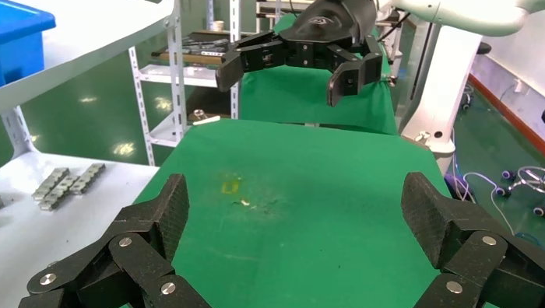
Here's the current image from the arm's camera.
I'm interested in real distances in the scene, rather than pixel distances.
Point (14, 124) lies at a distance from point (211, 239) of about 0.606 m.
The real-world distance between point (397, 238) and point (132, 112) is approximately 2.264 m.
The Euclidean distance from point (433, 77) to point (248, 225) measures 1.338 m.
